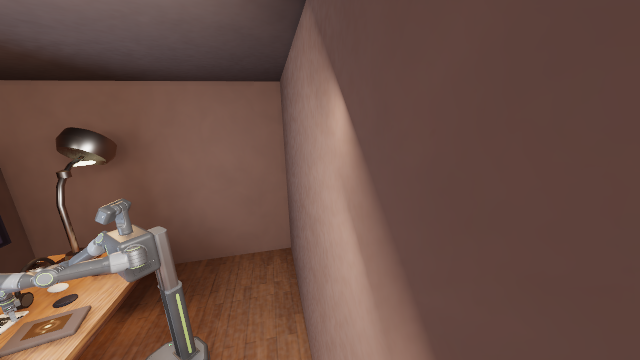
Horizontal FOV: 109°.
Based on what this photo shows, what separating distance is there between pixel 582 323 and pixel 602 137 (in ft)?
0.45

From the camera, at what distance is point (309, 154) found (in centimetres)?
130.2

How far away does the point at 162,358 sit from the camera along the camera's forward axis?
1.84 m

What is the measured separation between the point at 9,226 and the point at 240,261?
9.062 ft

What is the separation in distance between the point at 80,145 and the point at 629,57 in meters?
3.41

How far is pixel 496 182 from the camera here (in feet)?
0.76

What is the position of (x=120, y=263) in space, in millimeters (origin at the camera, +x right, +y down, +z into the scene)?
(-1074, 450, 1236)

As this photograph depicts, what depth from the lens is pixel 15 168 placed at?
9.187 ft

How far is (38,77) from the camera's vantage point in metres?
2.49

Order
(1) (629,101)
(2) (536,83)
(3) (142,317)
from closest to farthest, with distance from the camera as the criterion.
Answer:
(1) (629,101) → (2) (536,83) → (3) (142,317)

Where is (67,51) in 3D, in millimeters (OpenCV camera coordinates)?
(-1821, -927, 1656)

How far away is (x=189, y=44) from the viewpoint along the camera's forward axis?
158.5 centimetres

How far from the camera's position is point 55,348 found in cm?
142.3

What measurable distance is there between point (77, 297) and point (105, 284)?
0.17m

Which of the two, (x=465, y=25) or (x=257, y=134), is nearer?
(x=465, y=25)

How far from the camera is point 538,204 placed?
0.20 meters

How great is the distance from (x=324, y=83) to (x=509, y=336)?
2.706 ft

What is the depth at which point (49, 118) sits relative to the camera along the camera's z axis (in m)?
2.75

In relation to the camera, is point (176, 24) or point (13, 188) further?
point (13, 188)

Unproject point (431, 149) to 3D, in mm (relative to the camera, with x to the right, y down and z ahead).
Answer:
(155, -42, 319)

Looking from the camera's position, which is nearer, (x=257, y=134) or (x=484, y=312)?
(x=484, y=312)

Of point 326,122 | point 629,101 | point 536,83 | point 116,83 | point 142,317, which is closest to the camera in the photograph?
point 629,101

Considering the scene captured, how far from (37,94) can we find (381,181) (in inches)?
164.94
